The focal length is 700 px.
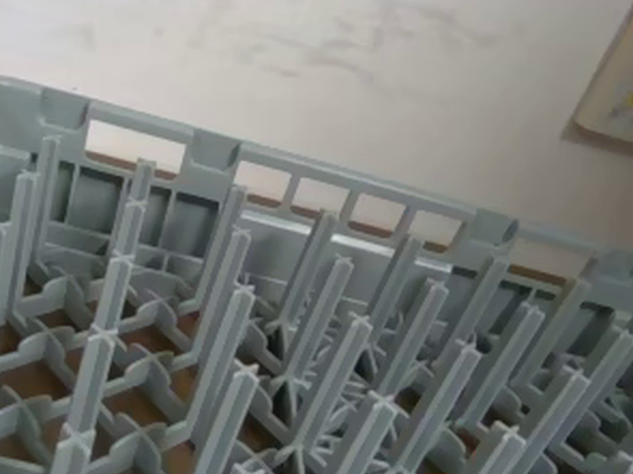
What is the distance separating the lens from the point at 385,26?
1.973 ft

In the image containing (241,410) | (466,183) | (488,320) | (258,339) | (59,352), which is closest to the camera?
(241,410)

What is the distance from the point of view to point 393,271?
439 millimetres

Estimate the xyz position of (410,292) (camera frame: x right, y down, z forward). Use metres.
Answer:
(0.057, 0.036, 0.460)

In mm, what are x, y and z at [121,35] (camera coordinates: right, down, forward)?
(-162, -168, 562)

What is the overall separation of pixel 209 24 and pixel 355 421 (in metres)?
0.403

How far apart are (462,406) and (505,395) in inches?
1.80

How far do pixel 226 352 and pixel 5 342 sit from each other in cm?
11.6

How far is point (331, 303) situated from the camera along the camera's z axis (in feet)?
1.208

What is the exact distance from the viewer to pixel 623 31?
2.100ft

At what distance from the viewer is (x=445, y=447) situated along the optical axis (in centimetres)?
38.3

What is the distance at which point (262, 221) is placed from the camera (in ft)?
1.488

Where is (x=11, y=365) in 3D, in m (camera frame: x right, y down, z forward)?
(-0.145, 0.061, 0.312)

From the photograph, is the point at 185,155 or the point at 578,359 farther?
the point at 578,359

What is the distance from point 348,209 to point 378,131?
0.198m

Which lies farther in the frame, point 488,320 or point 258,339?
point 488,320

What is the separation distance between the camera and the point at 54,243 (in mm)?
417

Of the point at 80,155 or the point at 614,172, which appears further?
the point at 614,172

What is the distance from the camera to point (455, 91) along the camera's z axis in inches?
25.19

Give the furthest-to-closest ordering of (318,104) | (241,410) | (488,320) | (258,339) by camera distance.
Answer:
(318,104) > (488,320) > (258,339) > (241,410)

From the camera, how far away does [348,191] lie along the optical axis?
19.12 inches

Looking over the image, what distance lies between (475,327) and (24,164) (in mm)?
305

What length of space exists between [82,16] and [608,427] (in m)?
0.487
